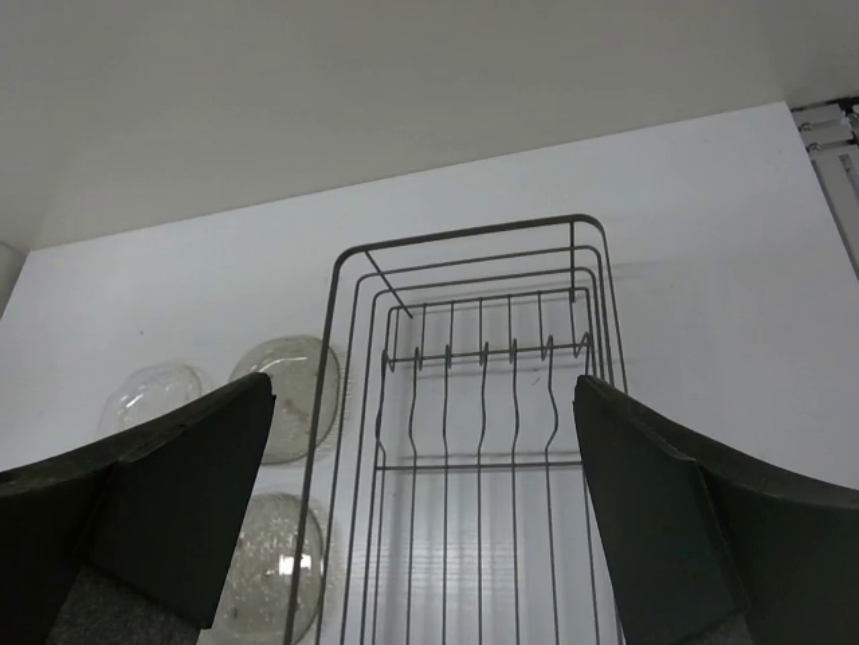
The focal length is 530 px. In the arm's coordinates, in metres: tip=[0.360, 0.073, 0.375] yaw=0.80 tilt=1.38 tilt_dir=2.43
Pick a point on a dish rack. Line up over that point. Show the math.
Dish rack: pixel (463, 540)
Going straight down, the gripper lands at: (564, 534)
Offset right in the image ~ -0.089 m
Offset up in the image ~ -0.003 m
Image right, in the arm's axes = (cos(yaw), sin(yaw)) = (cos(0.80), sin(0.80)) = (0.697, 0.717)
Image up, in the arm's axes = (-sin(yaw), cos(yaw)) = (-0.717, 0.697)
Move = offset right * image right + offset up * image up = -0.089 * (0.697, 0.717) + (-0.003) * (-0.717, 0.697) = (-0.060, -0.066) m
Target = tip + move = (0.360, 0.073) + (-0.060, -0.066) = (0.300, 0.007) m
Length of the move = sqrt((-0.060)**2 + (-0.066)**2) = 0.089 m
Lined up before moving (within 0.02 m)? 0.089 >= 0.02, so no
